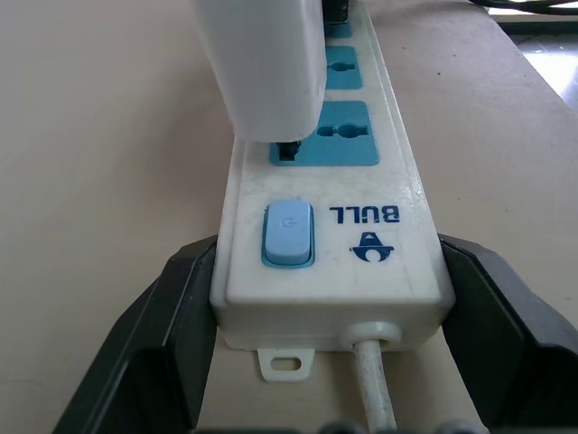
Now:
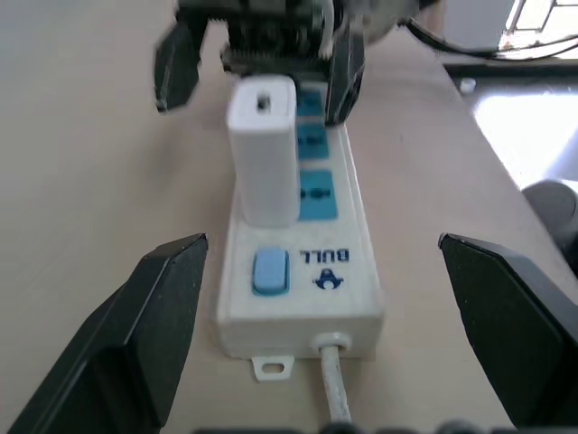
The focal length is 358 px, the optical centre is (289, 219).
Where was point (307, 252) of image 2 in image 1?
[340, 209]
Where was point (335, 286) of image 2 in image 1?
[382, 257]
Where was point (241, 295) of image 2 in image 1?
[247, 265]
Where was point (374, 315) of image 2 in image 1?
[439, 301]
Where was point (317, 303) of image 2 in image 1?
[358, 281]
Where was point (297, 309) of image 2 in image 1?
[329, 289]
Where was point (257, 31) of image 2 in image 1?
out of view
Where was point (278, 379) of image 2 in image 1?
[293, 379]
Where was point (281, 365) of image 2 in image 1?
[296, 360]
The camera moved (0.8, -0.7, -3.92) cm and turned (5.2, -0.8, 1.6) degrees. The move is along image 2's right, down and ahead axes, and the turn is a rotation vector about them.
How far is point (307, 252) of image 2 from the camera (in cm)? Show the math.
Match in image 1: (340, 209)
Lens distortion: small
Without the rotation = (340, 209) rotated by (-5.2, 0.8, -1.6) degrees = (345, 240)
Disparity in x = 345 - 307 = 38 px
Pixels from centre = 345 - 289 = 56 px
Depth = (focal length × move right - pixels from centre × move ahead) / disparity = (358 × 0.8 - 56 × (-3.92)) / 38 = (286.4 - (-219.52)) / 38 = 505.92 / 38 = 13.3 cm
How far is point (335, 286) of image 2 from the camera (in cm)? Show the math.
Match in image 1: (382, 257)
Lens distortion: small
Without the rotation = (382, 257) rotated by (-5.2, 0.8, -1.6) degrees = (390, 288)
Disparity in x = 390 - 335 = 55 px
Pixels from centre = 390 - 289 = 101 px
Depth = (focal length × move right - pixels from centre × move ahead) / disparity = (358 × 0.8 - 101 × (-3.92)) / 55 = (286.4 - (-395.92)) / 55 = 682.32 / 55 = 12.4 cm
